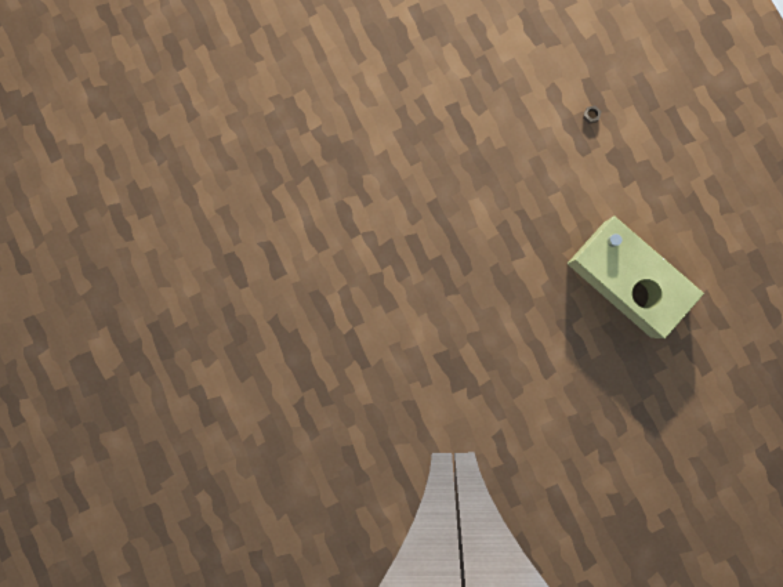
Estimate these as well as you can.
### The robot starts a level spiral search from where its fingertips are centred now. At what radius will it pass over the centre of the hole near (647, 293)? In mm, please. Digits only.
166

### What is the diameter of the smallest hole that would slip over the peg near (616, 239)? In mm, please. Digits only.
9

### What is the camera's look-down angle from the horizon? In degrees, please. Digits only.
84

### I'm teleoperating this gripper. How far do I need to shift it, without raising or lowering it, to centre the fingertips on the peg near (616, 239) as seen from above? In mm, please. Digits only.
164

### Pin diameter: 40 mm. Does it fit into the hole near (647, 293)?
No

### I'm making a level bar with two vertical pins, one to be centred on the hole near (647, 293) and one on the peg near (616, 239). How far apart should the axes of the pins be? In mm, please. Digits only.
48

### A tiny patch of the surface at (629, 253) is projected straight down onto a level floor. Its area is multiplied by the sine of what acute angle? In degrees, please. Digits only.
90

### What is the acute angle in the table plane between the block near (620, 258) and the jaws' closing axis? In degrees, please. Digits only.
43

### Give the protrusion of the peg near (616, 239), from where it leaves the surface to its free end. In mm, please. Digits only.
10

